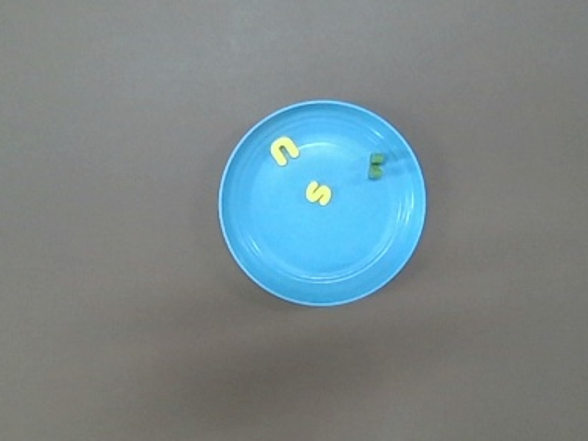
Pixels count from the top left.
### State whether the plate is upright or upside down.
Upright

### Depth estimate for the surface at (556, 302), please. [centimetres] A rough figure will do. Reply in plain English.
The depth of the surface at (556, 302) is 61 centimetres.

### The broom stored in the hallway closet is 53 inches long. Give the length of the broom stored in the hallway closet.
53 inches

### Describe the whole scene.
A round blue plate sits on a plain grey-brown surface, seen from above. Two yellow letter-shaped pieces and a small green object rest on it. The surface around it is empty.

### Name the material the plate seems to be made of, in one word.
Plastic

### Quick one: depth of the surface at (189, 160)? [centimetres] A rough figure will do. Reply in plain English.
From the viewpoint of this photo, the surface at (189, 160) is 58 centimetres away.

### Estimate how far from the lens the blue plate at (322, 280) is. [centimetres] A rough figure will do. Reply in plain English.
The distance from the camera to the blue plate at (322, 280) is 59 centimetres.

